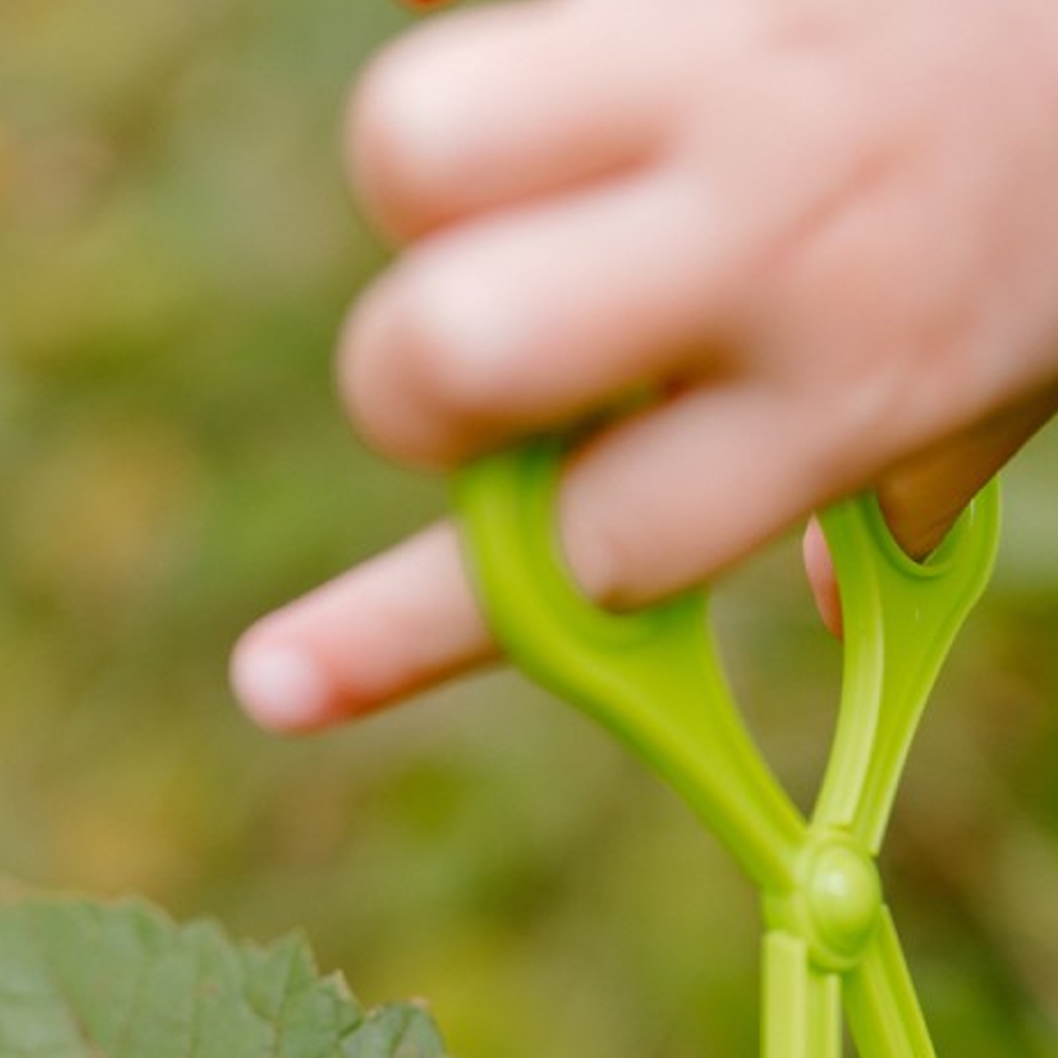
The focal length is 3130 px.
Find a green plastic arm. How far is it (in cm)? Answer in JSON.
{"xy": [623, 662], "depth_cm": 28.4}
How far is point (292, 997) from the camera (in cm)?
36.4
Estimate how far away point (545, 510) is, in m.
0.279
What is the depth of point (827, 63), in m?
0.287
